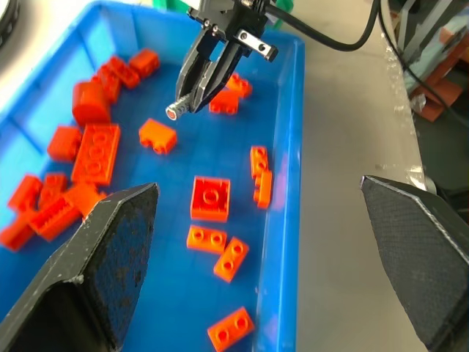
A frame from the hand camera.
Query: how wide would u say the orange brick at (233, 256) is
Result: 15 millimeters
Query: What length does the orange brick at (233, 256) have?
Result: 30 millimeters
